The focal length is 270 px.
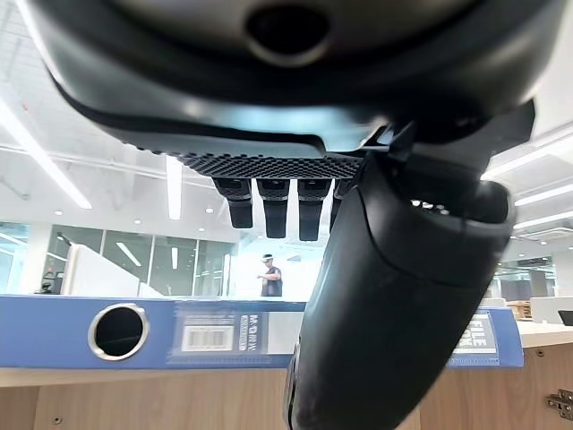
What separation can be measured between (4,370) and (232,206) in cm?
15.5

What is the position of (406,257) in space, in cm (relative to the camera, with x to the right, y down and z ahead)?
(2.4, 0.7, 6.2)

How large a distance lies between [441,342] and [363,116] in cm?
5.8

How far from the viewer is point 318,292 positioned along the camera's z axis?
0.09m

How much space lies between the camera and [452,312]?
0.06 metres

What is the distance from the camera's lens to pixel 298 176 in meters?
0.10

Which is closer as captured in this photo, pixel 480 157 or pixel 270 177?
pixel 480 157

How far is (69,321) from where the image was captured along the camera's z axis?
152 mm

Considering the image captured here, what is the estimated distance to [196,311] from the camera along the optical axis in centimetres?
16.5

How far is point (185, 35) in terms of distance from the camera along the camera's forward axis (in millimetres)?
46

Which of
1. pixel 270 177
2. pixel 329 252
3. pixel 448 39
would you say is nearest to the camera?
pixel 448 39

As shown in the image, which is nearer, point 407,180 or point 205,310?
point 407,180

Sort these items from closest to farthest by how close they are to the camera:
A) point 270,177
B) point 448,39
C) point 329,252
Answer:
point 448,39 → point 329,252 → point 270,177

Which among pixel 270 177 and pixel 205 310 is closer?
pixel 270 177

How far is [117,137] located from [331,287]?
0.217ft

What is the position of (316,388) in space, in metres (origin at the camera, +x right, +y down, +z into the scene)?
(0.005, 0.048, 0.080)

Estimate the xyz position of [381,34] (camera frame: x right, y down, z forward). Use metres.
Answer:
(0.014, -0.033, 0.047)

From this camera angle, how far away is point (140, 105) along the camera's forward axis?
0.06 meters

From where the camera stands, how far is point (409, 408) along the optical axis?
0.247 feet

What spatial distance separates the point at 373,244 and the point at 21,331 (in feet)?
0.64

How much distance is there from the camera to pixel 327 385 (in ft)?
0.25

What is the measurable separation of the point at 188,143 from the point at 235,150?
0.038 ft
